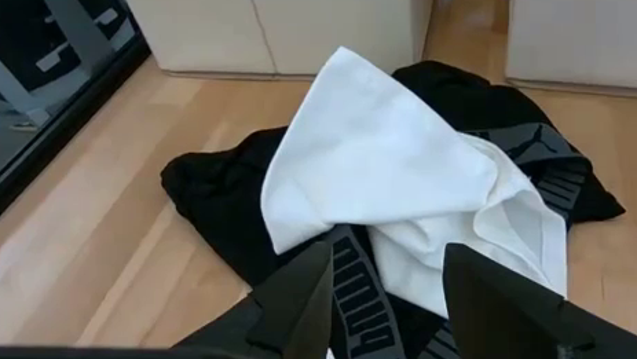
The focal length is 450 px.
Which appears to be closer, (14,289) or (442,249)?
(442,249)

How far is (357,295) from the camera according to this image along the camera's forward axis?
0.823 feet

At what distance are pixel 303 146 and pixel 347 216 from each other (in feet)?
0.16

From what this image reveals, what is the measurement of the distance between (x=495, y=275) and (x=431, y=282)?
18.7 cm

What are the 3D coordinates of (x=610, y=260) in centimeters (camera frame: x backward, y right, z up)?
(-26.1, 17.7, -4.9)

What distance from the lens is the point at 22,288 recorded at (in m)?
0.33

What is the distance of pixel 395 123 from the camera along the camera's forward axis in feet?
0.83

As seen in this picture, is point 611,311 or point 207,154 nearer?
point 611,311

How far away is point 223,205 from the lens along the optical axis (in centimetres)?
32.2

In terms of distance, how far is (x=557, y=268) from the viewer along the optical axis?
0.25 m

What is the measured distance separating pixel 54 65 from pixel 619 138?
1448 mm

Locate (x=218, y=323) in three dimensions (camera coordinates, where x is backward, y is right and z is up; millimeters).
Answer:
(-67, -15, -22)

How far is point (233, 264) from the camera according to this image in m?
0.30

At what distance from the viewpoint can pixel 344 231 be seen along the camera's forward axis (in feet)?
0.85

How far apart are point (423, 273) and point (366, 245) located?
3.7 cm

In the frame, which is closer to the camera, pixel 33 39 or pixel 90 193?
pixel 90 193

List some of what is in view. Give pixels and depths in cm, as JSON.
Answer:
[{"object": "grey waistband", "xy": [366, 333], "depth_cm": 23.9}, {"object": "white garment", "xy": [374, 154], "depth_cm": 25.1}]

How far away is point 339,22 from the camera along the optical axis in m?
0.39
